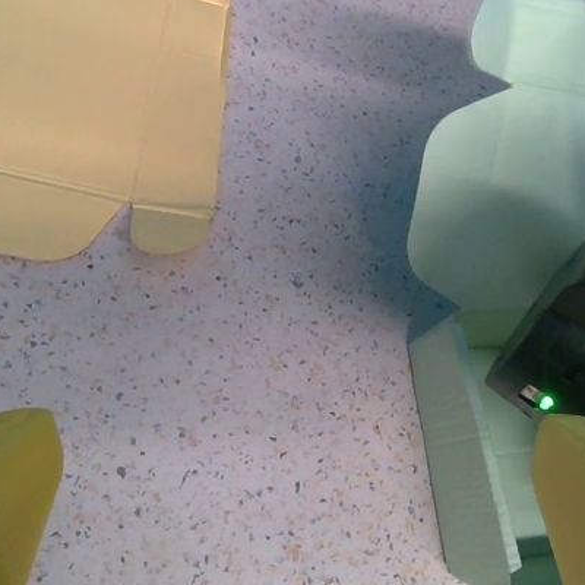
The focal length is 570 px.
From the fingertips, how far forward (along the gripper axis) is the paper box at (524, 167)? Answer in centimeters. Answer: About 16.2 centimeters along the axis.
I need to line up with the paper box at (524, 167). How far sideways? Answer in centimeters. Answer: About 9.6 centimeters right, I think.
